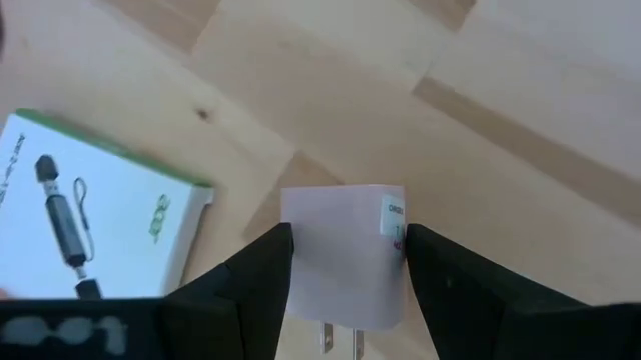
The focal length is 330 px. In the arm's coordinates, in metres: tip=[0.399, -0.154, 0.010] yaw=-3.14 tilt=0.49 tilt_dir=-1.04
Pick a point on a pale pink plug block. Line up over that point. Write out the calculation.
Pale pink plug block: pixel (341, 249)
Spot straight below the gripper: (353, 239)
Offset right in the image ≈ -0.002 m
Offset up in the image ≈ -0.002 m
Image right, in the arm's axes = (cos(yaw), sin(yaw)) = (cos(-3.14), sin(-3.14)) = (-1.000, -0.002)
Image up, in the arm's axes = (-sin(yaw), cos(yaw)) = (0.002, -1.000)
Move = offset right · image right + offset up · image up = -0.002 · (-1.000, -0.002) + (-0.002) · (0.002, -1.000) = (0.002, 0.002) m
Goal = tip + move = (0.399, -0.154) + (0.002, 0.002) = (0.401, -0.152) m
Length of the move = √(0.002² + 0.002²) = 0.003 m
Lined up to begin with (within 0.02 m)? 0.003 < 0.02, so yes
